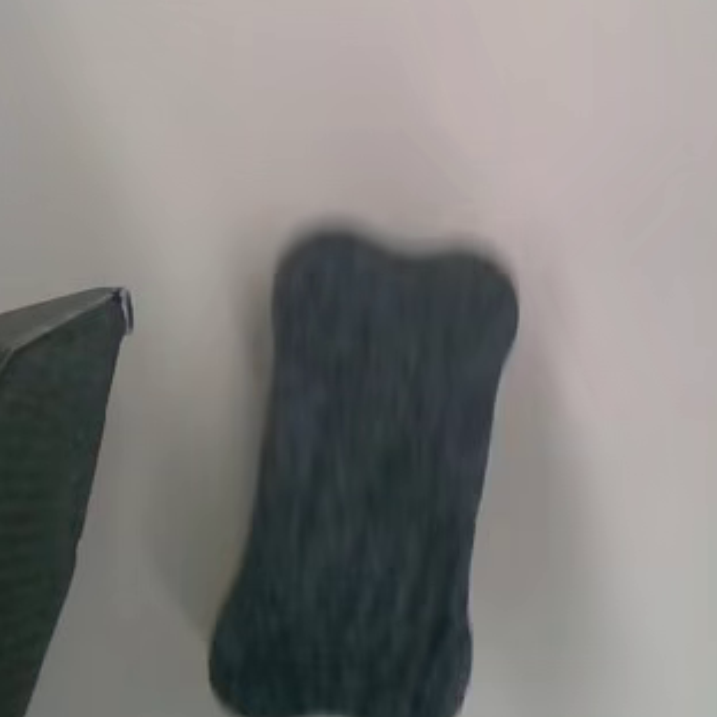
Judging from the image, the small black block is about 65 mm long.
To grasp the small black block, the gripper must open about 31 mm.
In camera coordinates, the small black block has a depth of 125 mm.
